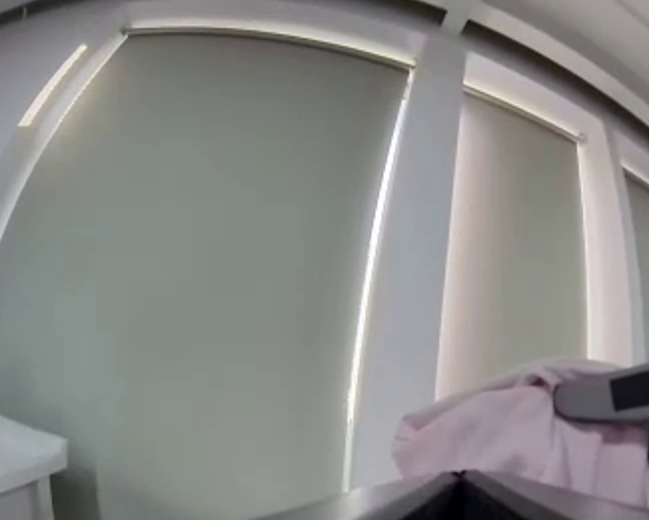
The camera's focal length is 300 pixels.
the surface at column 564, row 261 camera range (metres)	0.999
deeper object, the surface at column 474, row 379 vs the surface at column 184, row 261	surface at column 184, row 261
the surface at column 186, row 295 depth value (metres)	0.938
depth at the surface at column 422, row 383 (metres)	0.714
